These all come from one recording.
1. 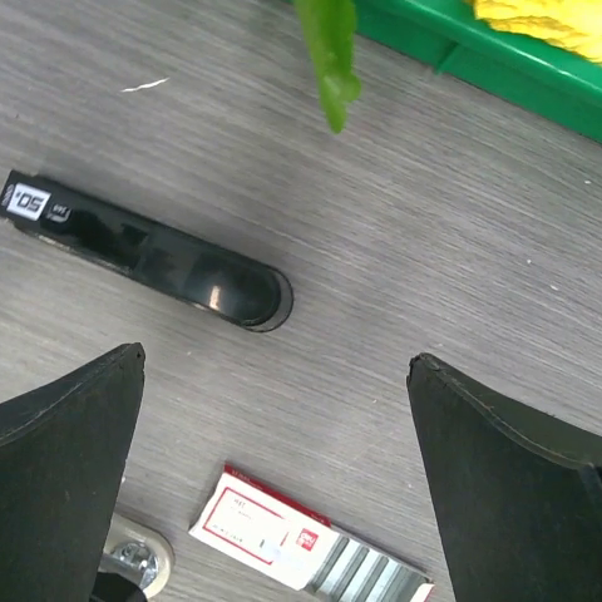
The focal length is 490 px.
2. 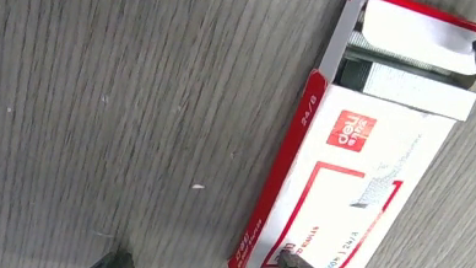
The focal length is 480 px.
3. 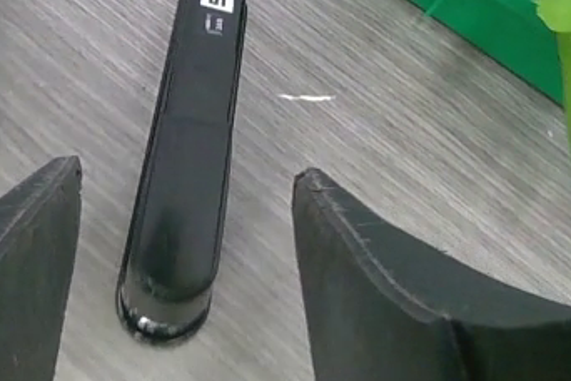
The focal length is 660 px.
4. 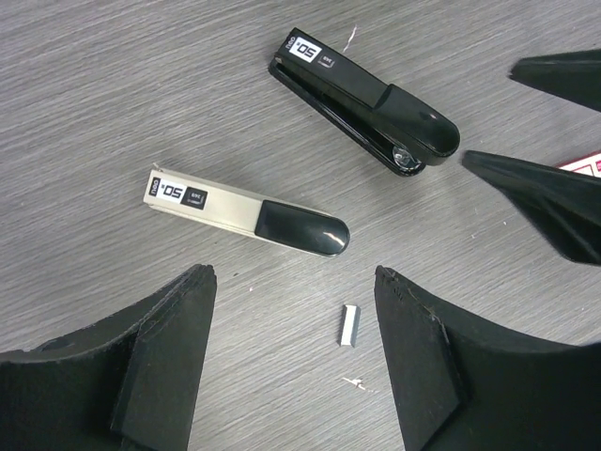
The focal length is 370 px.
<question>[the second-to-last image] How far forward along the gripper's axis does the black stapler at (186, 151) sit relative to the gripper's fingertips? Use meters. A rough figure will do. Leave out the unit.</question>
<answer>0.04</answer>
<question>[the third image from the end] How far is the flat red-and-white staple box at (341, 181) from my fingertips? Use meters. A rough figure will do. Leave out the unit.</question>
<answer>0.05</answer>
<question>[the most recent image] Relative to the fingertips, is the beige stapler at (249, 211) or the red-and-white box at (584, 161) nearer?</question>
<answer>beige stapler</answer>
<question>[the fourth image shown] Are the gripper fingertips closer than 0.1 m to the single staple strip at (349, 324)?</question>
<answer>no</answer>
